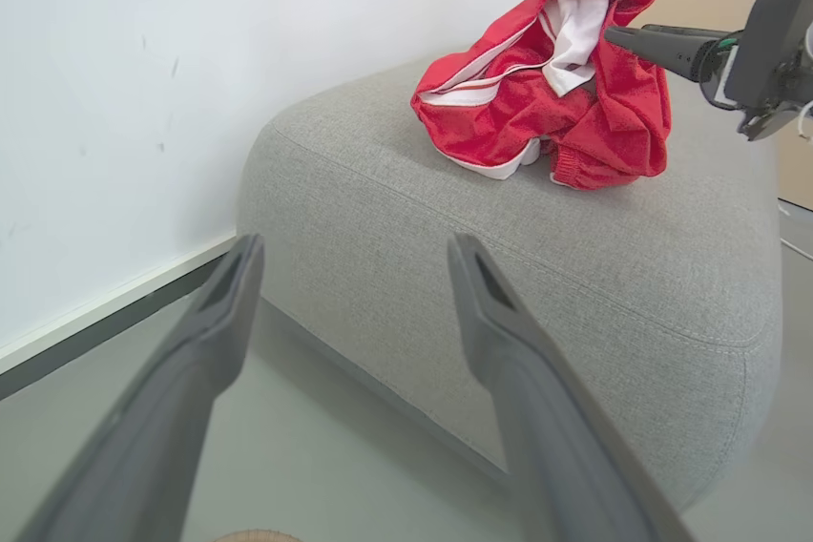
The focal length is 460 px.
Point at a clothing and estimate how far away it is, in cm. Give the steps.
Pixel: (510, 104)
Endpoints: (502, 16), (639, 176)
Apparent size = √((639 - 502)² + (176 - 16)²) = 211 px
Real size ≈ 18.6 cm
Depth = focal length × real size / apparent size = 460 × 18.6 / 211 = 40.5 cm
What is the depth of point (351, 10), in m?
0.736
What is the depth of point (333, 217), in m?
0.462
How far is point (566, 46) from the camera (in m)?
0.388
